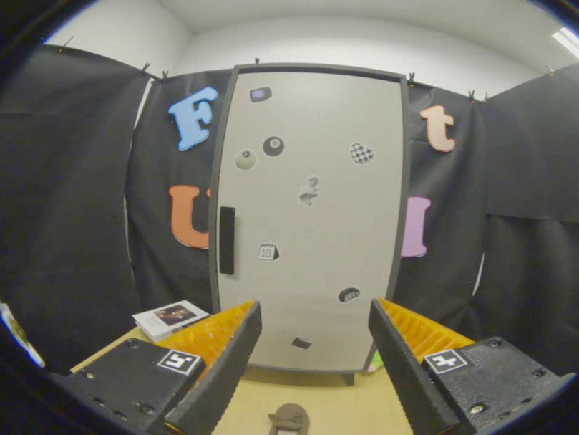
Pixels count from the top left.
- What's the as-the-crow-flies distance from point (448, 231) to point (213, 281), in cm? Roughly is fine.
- 105 centimetres.
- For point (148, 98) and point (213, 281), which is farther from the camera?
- Point (148, 98).
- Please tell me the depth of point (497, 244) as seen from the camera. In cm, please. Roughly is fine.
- 78 centimetres.
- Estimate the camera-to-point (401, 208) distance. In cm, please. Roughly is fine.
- 43 centimetres.
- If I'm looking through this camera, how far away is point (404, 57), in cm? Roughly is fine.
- 92 centimetres.
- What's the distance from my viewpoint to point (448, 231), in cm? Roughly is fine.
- 93 centimetres.
